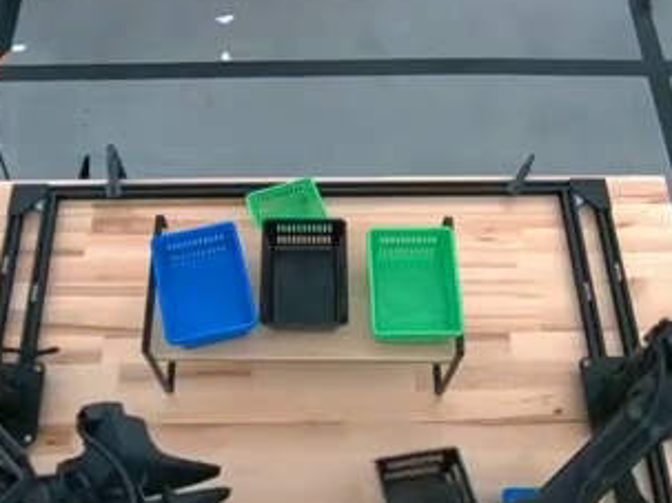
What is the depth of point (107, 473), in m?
0.53
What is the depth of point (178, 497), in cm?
58.5
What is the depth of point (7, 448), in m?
0.51
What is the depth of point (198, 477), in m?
0.64
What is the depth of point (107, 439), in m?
0.54
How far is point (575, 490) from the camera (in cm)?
61.8
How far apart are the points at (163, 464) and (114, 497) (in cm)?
7.5
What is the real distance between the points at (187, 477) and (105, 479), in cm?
11.4
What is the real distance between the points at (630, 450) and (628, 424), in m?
0.02
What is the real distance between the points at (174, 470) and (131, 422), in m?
0.09
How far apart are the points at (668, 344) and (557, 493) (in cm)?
18.3
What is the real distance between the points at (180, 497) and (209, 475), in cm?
5.5
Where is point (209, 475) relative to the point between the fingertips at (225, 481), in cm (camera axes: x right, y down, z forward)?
-1.5, -0.5, 0.4
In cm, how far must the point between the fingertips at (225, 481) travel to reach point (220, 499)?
2.2
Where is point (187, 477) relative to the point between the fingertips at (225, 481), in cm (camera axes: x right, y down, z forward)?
-3.3, -0.5, -0.4
